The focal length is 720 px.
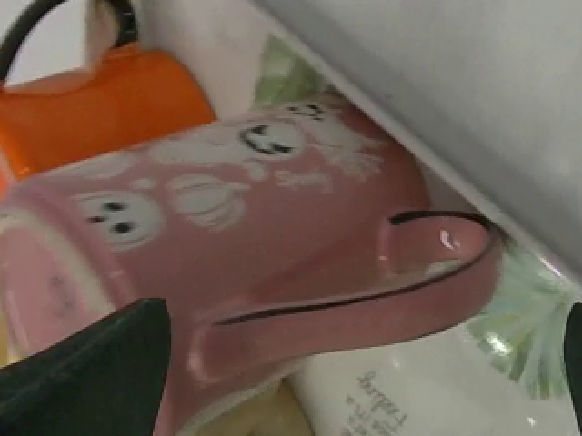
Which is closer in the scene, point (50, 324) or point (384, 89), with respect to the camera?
point (50, 324)

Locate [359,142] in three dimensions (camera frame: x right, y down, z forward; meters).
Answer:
(0.023, -0.025, 0.235)

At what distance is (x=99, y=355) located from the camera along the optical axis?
11.4cm

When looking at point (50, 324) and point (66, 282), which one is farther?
point (50, 324)

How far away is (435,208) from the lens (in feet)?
0.792

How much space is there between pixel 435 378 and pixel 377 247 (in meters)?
0.079

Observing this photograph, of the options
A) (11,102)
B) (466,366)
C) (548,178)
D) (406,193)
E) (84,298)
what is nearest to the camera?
(84,298)

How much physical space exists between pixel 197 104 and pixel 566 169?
0.170 meters

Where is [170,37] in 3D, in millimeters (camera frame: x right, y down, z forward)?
(-53, -80, 326)

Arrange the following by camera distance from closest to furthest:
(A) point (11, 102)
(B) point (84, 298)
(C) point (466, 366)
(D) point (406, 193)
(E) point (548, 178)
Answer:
1. (B) point (84, 298)
2. (E) point (548, 178)
3. (D) point (406, 193)
4. (C) point (466, 366)
5. (A) point (11, 102)

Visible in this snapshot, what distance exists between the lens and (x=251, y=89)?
0.969ft

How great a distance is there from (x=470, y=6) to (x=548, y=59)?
0.030 meters

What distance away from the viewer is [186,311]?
0.600 ft

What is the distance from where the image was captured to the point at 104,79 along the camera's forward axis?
0.312 m

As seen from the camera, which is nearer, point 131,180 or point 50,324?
point 131,180

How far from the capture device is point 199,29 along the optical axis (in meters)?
0.308

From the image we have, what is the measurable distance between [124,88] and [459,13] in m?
0.156

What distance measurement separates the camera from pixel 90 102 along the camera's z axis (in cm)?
30.3

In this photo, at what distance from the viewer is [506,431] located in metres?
0.255

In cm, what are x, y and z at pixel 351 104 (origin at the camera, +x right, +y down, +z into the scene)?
(2.2, -4.0, 25.0)

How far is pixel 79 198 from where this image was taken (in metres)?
0.188

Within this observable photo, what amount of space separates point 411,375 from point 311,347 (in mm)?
108

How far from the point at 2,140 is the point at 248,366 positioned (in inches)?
5.94
